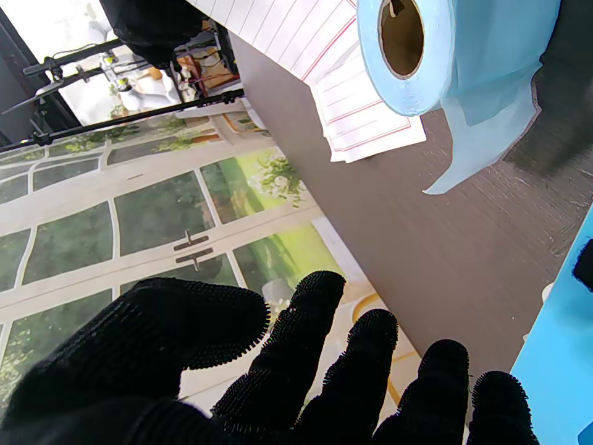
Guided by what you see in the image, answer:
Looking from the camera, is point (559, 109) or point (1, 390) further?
point (1, 390)

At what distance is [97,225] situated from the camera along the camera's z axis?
0.76 meters

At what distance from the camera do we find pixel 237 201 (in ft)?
2.50

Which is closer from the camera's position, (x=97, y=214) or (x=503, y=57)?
(x=503, y=57)

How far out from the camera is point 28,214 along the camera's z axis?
0.82 m

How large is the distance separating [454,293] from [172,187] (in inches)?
27.15

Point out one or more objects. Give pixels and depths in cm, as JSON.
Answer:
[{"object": "roll", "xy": [438, 56], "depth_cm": 16.0}]

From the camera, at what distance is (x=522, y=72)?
17.6 centimetres

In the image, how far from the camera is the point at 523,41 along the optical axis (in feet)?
0.53

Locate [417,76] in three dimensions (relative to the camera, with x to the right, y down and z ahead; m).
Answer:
(0.064, -0.077, 0.178)

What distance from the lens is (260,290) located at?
1.921 feet

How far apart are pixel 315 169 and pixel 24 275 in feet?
2.00

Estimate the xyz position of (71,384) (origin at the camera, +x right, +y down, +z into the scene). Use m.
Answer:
(-0.035, 0.025, 0.053)

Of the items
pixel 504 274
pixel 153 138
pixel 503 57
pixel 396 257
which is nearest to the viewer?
pixel 503 57

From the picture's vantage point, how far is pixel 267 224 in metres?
0.70

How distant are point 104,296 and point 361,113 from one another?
55.5 centimetres

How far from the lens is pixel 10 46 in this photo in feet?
10.22

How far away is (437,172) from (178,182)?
68.8 centimetres
